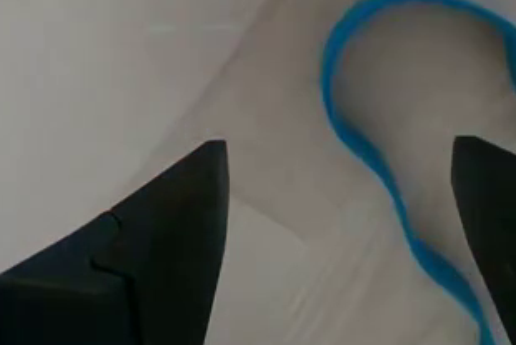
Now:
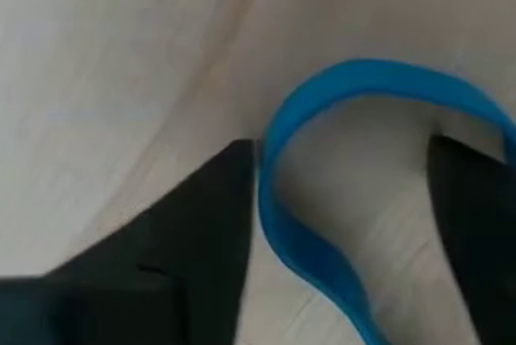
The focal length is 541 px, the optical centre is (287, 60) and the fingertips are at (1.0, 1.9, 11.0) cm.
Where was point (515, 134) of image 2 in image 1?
out of view
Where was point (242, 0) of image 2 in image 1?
out of view
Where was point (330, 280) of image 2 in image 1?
[378, 164]
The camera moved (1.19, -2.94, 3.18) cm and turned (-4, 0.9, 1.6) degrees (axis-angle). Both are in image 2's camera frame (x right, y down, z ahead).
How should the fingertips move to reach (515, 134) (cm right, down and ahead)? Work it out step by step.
In image 1: out of view, so can't triangulate
Depth ≈ 10.2 cm
Right of the camera = (x − centre x) × depth / focal length = (515 − 287) × 10.2 / 541 = 4.3 cm
Down from the camera = (y − centre y) × depth / focal length = (134 − 60) × 10.2 / 541 = 1.4 cm
Offset = (right, down, depth) − fingertips = (4.3, 1.4, 10.2) − (1.0, 1.9, 11.0) = (3.3, -0.5, -0.8) cm
Between the fingers? maybe
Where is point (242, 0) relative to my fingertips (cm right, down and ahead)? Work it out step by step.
In image 1: out of view, so can't triangulate
Depth ≈ 10.2 cm
Right of the camera = (x − centre x) × depth / focal length = (242 − 287) × 10.2 / 541 = -0.8 cm
Down from the camera = (y − centre y) × depth / focal length = (0 − 60) × 10.2 / 541 = -1.1 cm
Offset = (right, down, depth) − fingertips = (-0.8, -1.1, 10.2) − (1.0, 1.9, 11.0) = (-1.8, -3.0, -0.8) cm
Between the fingers? no
